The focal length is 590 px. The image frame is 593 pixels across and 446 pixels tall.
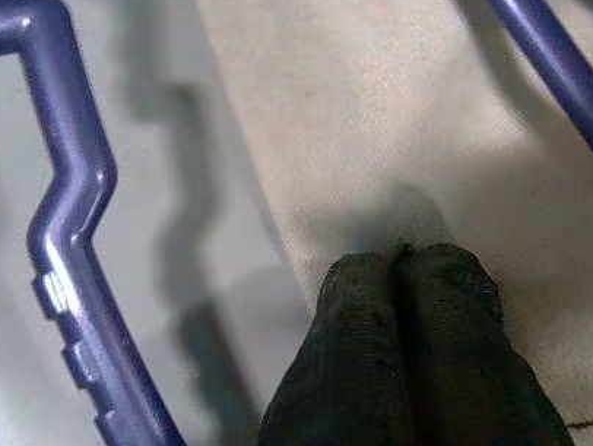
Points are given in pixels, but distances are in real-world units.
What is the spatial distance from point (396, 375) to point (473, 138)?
0.054 m

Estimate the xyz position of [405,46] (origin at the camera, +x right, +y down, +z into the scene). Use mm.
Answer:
(21, -34, 111)

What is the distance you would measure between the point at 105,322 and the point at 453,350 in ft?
0.146

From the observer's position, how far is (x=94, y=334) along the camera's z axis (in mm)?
78

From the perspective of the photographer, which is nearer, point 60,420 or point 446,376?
point 446,376

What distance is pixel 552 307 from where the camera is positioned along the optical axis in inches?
3.68

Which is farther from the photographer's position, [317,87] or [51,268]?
[317,87]

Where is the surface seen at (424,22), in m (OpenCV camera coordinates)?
(0.025, -0.039, 0.112)

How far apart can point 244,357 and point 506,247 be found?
0.162 feet

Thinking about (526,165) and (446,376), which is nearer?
(446,376)

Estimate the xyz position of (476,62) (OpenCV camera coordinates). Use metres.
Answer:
(0.034, -0.030, 0.107)

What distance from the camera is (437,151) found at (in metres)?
0.105

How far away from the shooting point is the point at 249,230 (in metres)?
0.111

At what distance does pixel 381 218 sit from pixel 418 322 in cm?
3.1

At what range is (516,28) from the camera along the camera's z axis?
0.285 feet

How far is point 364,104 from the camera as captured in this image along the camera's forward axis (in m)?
0.109

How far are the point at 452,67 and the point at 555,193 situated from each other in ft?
0.099

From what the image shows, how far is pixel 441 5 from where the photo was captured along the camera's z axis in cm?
11.2

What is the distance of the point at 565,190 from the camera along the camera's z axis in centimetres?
9.9

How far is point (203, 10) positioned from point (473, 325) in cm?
8.4

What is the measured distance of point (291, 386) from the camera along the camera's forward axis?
6.8cm
